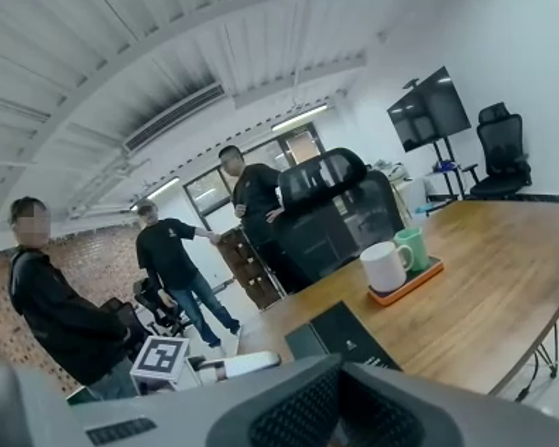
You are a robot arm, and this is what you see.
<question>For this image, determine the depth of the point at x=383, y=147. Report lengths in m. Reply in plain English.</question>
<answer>Its depth is about 3.37 m.</answer>
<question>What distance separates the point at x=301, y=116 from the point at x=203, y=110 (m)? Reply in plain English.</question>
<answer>I get 1.86 m.</answer>
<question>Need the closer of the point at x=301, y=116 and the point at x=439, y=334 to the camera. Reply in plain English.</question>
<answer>It looks like the point at x=439, y=334 is nearer.</answer>
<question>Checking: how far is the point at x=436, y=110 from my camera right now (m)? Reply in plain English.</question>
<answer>1.69 m or so.</answer>
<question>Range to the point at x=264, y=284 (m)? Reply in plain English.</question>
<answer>1.99 m or so.</answer>
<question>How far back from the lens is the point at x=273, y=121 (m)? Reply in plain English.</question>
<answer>Its depth is about 4.29 m.</answer>
